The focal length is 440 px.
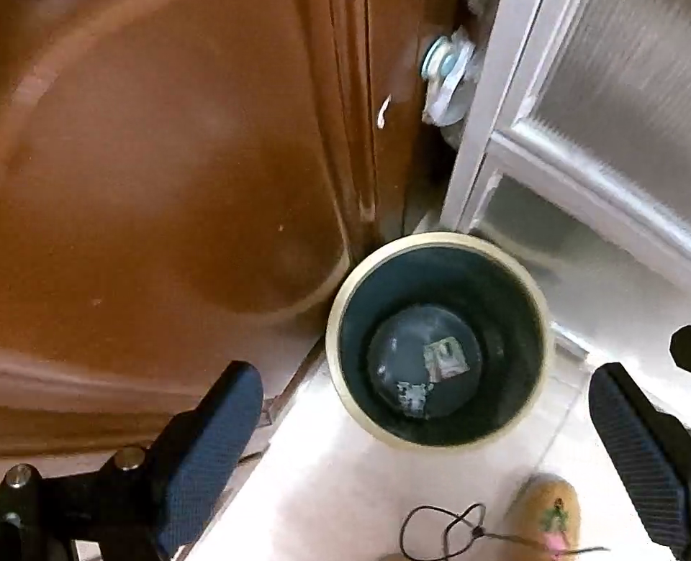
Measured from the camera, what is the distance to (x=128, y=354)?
0.201 metres

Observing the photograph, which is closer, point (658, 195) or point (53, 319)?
point (53, 319)

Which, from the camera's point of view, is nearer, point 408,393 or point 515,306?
point 515,306

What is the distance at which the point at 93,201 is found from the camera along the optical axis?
130mm

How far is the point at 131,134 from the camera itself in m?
0.128

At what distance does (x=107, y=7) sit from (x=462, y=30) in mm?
267

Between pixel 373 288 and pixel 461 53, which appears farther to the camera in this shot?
pixel 373 288

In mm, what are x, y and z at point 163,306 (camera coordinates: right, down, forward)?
(-92, 14, 209)

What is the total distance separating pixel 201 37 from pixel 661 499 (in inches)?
6.82

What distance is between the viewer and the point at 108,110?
0.371 ft

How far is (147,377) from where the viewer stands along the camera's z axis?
231 mm

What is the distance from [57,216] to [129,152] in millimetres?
33

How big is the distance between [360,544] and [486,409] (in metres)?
0.312

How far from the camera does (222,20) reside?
0.126m

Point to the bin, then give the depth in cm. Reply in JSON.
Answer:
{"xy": [350, 293], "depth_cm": 46.1}

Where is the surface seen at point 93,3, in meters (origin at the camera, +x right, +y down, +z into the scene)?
(-0.067, -0.066, 0.082)

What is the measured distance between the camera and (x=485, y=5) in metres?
0.250

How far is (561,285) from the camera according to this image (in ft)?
1.444
